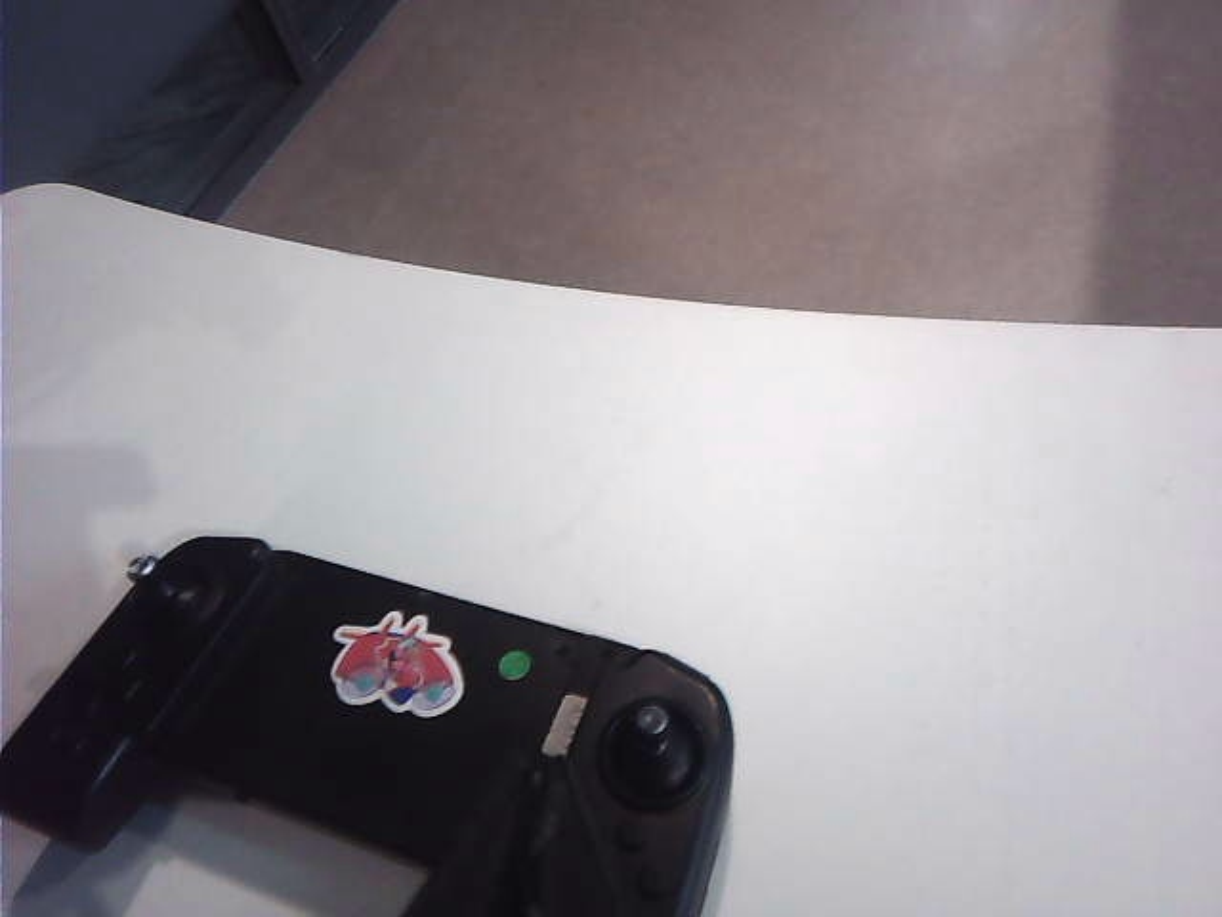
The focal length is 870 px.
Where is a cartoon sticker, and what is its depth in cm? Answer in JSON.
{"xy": [396, 663], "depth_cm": 28.0}
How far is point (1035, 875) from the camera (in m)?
0.25
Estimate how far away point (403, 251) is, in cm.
157.0
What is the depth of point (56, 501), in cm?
37.2
